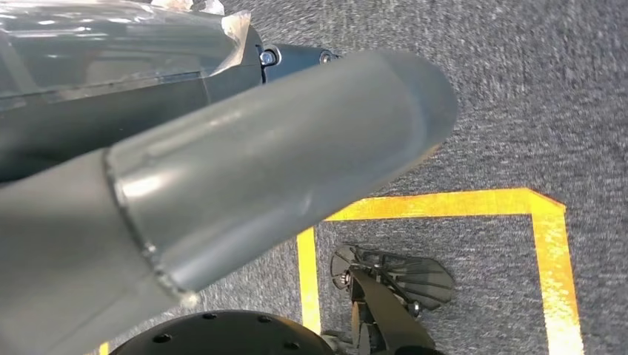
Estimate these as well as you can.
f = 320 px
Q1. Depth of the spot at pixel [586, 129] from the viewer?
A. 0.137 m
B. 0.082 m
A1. A

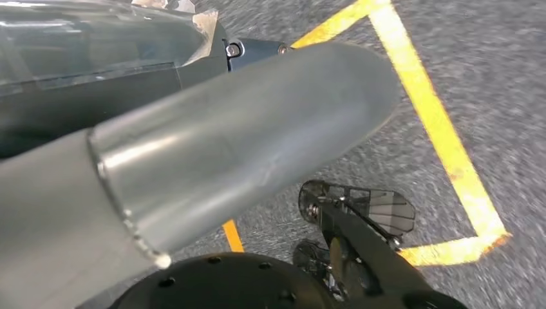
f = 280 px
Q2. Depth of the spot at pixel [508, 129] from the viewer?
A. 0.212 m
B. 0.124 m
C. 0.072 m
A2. B

